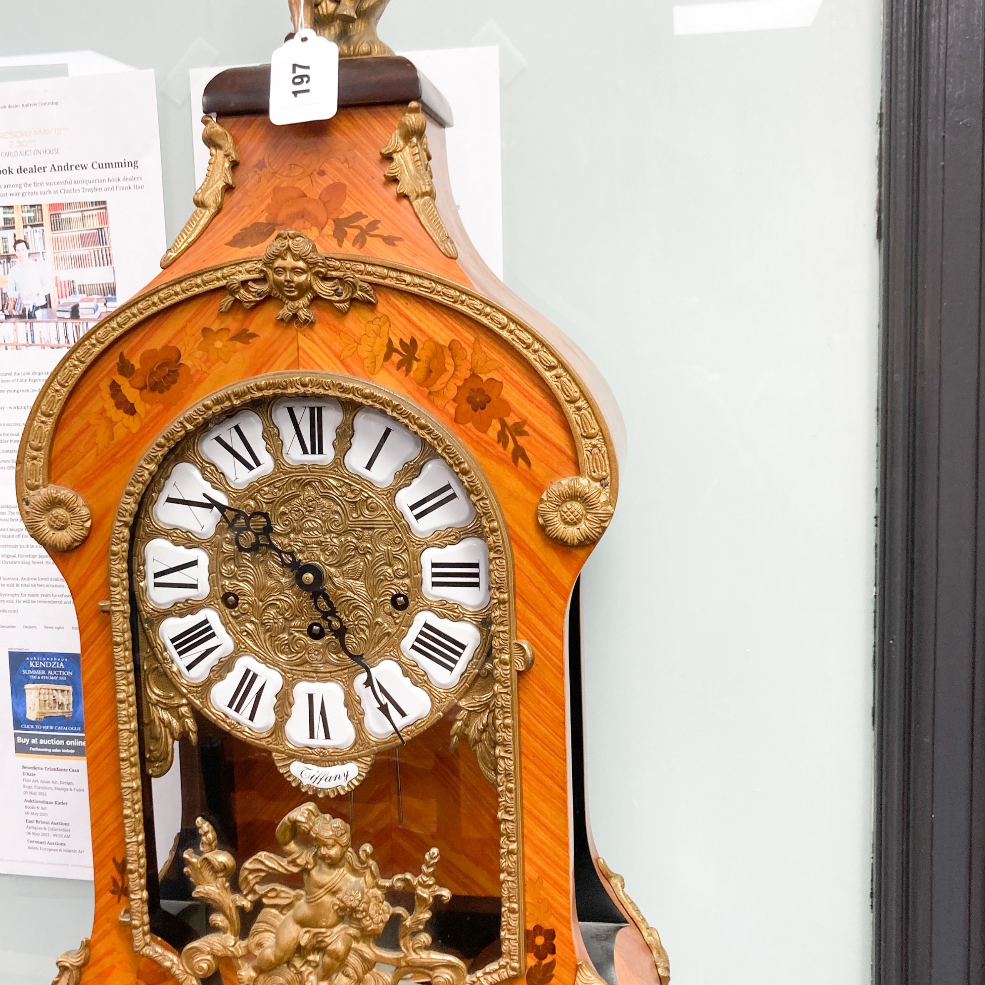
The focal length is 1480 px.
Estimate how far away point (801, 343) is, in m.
0.91
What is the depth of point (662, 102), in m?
0.91
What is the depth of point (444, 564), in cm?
75.1
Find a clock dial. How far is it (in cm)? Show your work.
Location: (314, 582)
Endpoints: (240, 406), (385, 745)
Apparent size = √((385 - 240)² + (745 - 406)²) = 369 px
True size ≈ 18.9 cm
Depth = focal length × true size / apparent size = 1480 × 18.9 / 369 = 75.8 cm
